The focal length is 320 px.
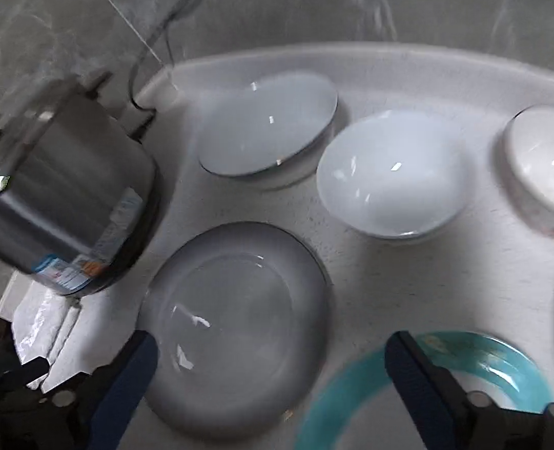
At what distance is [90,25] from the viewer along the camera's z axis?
40.8 cm

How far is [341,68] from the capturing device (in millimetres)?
340

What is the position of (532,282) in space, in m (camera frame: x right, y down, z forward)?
(0.195, 0.039, 0.179)

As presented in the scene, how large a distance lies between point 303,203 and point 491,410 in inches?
10.16

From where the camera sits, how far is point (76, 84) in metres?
0.274

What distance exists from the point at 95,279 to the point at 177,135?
27.0 cm

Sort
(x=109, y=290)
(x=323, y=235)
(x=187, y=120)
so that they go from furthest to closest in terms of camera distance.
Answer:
(x=187, y=120) > (x=109, y=290) > (x=323, y=235)

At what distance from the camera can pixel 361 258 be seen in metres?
0.250

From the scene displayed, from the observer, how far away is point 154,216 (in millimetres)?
385

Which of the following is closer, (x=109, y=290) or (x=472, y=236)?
(x=472, y=236)

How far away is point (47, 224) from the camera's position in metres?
0.256

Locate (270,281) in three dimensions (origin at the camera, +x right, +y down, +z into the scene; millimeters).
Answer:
(-5, 49, 272)

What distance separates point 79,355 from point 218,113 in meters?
0.373

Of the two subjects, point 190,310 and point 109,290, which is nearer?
point 190,310

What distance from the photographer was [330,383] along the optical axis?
0.196 metres

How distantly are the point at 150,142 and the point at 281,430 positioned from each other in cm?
48.9

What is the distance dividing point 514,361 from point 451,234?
11.4cm

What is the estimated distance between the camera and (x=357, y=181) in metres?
0.293

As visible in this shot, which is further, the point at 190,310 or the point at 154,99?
the point at 154,99

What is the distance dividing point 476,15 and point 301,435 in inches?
14.69

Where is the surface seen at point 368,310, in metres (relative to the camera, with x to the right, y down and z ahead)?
(0.069, 0.064, 0.225)

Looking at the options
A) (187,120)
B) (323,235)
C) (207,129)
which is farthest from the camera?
(187,120)

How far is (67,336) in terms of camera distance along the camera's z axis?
34.3cm
